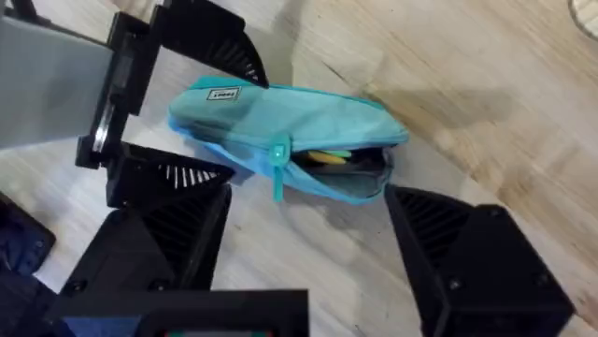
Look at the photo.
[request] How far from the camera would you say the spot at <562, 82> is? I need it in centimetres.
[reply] 33.8
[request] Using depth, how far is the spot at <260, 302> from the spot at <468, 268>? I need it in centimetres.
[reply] 7.0
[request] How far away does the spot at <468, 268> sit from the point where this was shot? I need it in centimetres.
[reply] 11.4
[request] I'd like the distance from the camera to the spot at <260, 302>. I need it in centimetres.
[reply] 9.7
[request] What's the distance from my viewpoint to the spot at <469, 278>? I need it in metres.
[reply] 0.110
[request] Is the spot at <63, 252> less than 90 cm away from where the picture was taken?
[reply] Yes
